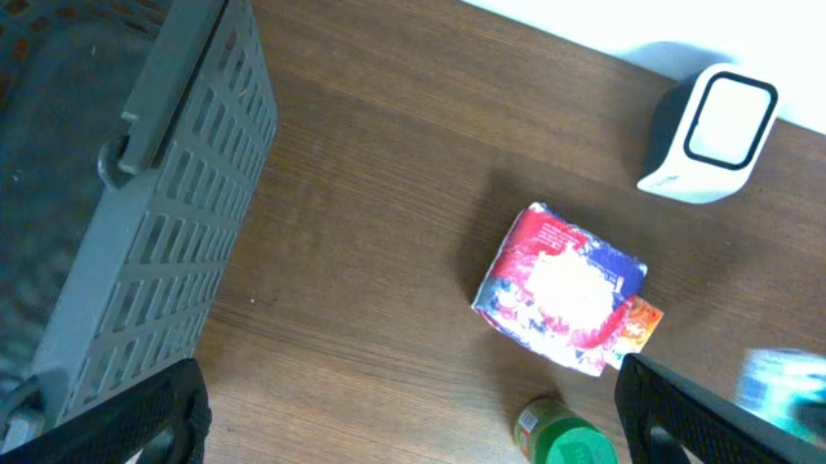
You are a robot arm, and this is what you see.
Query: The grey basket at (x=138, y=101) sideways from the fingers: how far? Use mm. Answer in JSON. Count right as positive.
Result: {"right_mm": -111}
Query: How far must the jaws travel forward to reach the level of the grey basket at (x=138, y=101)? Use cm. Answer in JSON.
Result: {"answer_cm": 10.3}
